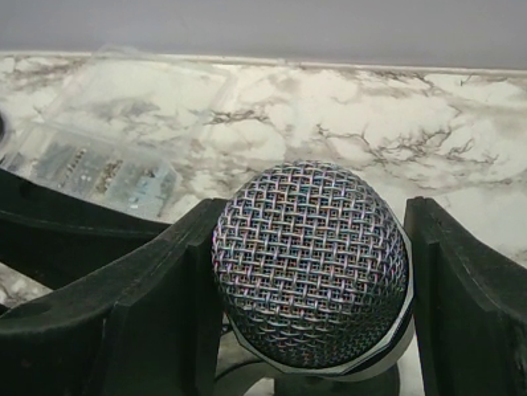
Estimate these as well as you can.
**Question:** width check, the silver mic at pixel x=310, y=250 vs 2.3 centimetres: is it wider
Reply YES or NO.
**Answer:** YES

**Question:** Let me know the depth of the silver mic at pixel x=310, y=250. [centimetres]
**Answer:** 11.3 centimetres

